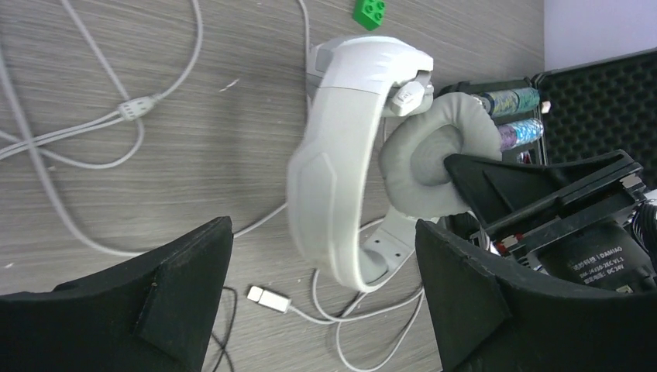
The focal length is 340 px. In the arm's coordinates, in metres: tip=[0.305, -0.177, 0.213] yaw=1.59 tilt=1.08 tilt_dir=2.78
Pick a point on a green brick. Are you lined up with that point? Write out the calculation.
Green brick: pixel (373, 18)
Where the gripper would land, going straight down: (203, 222)
Offset right in the image ≈ 0.186 m
Offset up in the image ≈ 0.247 m
Image right, in the arm's axes = (cos(yaw), sin(yaw)) = (cos(1.59), sin(1.59)) = (-0.019, 1.000)
Image up, in the arm's axes = (-sin(yaw), cos(yaw)) = (-1.000, -0.019)
Move = offset right × image right + offset up × image up = 0.186 × (-0.019, 1.000) + 0.247 × (-1.000, -0.019) = (-0.251, 0.181) m
Goal = tip + move = (0.305, -0.177) + (-0.251, 0.181) = (0.054, 0.004) m
Length of the move = √((-0.251)² + 0.181²) = 0.309 m
Lined up (within 0.02 m)? 0.309 ≥ 0.02, so no
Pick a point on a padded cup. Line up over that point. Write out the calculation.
Padded cup: pixel (455, 129)
Where the gripper would land, going straight down: (203, 222)
Offset right in the image ≈ 0.165 m
Offset up in the image ≈ 0.079 m
Image right, in the arm's axes = (cos(yaw), sin(yaw)) = (cos(1.59), sin(1.59)) = (-0.019, 1.000)
Image up, in the arm's axes = (-sin(yaw), cos(yaw)) = (-1.000, -0.019)
Move = offset right × image right + offset up × image up = 0.165 × (-0.019, 1.000) + 0.079 × (-1.000, -0.019) = (-0.082, 0.163) m
Goal = tip + move = (0.305, -0.177) + (-0.082, 0.163) = (0.223, -0.014) m
Length of the move = √((-0.082)² + 0.163²) = 0.182 m
Lined up already (within 0.02 m)? 0.182 ≥ 0.02, so no
